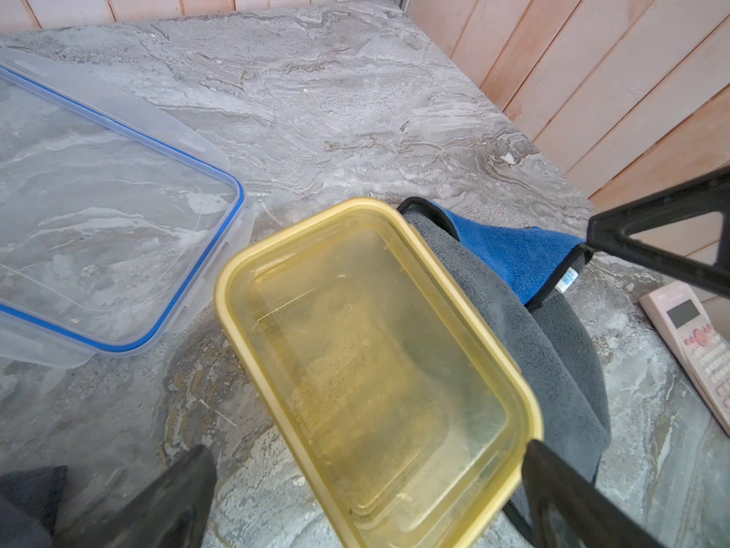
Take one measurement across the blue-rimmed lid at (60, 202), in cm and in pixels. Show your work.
Physical span ≈ 16.2 cm
Opposite edges: (13, 319), (97, 111)
Span in pixels = √((97 − 13)² + (319 − 111)²) = 224 px
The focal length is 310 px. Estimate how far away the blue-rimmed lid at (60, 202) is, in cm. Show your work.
Depth = focal length × physical span / span in pixels = 310 × 16.2 / 224 = 22.4 cm
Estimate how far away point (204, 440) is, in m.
0.18
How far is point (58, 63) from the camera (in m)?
0.26
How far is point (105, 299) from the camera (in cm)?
19.6
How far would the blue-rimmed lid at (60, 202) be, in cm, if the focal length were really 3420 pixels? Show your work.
Depth = focal length × physical span / span in pixels = 3420 × 16.2 / 224 = 247.3 cm
